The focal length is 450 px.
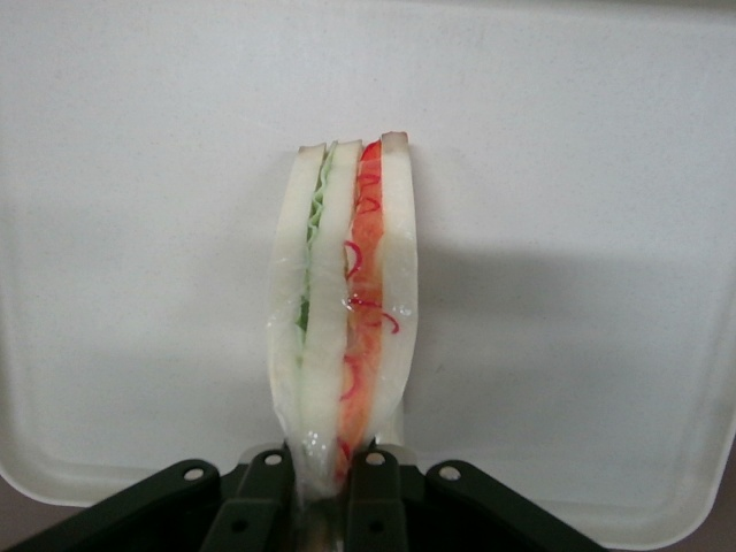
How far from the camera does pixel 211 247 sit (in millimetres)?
214

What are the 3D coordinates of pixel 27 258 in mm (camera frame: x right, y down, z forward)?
(-169, -12, 218)

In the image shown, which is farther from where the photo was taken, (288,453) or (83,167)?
(83,167)

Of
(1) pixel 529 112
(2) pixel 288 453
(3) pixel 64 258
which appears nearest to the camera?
(2) pixel 288 453

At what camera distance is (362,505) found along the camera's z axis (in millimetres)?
93

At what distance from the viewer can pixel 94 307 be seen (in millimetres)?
223

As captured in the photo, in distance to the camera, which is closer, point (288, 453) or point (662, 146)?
point (288, 453)

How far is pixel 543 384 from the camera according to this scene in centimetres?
22.7

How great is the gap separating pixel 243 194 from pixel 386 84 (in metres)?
0.08

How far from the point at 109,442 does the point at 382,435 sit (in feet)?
0.62

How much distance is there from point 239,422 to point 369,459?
5.57 inches

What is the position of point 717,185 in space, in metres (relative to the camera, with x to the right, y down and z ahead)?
(0.157, -0.044, 0.201)

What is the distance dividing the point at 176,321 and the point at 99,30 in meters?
0.13

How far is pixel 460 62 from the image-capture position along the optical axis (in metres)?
0.19

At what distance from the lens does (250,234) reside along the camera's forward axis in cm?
21.2

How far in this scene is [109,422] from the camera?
24.0 centimetres

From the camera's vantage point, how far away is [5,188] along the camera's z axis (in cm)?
20.9

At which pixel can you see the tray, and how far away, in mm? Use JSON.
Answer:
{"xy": [597, 286], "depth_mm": 214}
